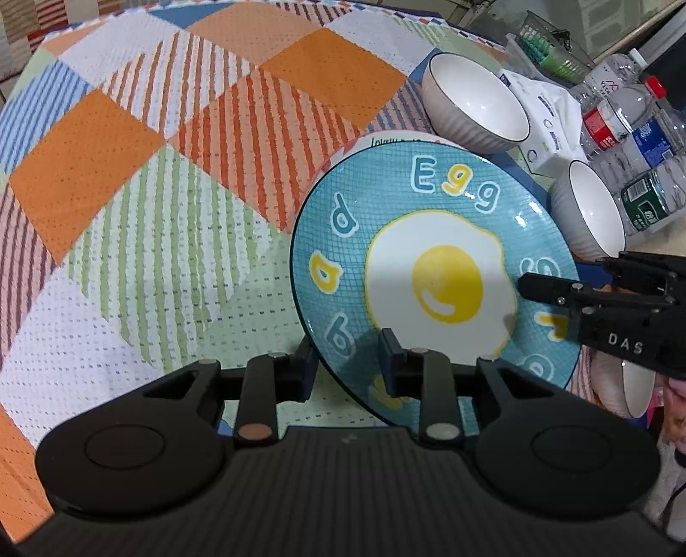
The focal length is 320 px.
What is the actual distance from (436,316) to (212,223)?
0.16 metres

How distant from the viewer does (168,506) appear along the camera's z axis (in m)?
0.04

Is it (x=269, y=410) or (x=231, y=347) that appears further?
(x=231, y=347)

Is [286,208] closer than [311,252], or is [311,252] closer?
[311,252]

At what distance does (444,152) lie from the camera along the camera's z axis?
0.664 ft

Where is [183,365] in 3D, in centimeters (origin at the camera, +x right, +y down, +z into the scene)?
(-9.8, 6.0, 16.7)

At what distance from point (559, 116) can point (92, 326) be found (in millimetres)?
502

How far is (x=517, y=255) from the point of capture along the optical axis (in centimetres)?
20.8

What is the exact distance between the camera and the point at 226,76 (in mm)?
243

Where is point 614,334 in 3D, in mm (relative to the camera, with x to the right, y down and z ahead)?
(135, 36, 116)

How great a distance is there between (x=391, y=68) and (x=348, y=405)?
340 millimetres

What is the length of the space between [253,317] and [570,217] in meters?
0.30

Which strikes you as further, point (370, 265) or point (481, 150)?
point (481, 150)

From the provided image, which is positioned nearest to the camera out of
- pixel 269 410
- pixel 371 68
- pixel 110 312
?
pixel 269 410

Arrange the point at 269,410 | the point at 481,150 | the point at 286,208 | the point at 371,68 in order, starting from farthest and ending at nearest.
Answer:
the point at 371,68 → the point at 481,150 → the point at 286,208 → the point at 269,410

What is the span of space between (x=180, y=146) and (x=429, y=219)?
19.1cm

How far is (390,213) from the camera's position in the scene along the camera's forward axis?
0.649 feet

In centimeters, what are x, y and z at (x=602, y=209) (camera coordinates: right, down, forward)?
(31.1, -6.7, 29.3)

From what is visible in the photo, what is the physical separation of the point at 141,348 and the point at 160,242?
0.07 metres

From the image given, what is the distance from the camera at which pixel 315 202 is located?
172 mm

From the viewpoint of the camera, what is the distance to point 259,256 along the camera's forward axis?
0.666 ft

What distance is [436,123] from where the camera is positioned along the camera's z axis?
0.861 feet

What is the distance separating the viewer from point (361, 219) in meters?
0.19
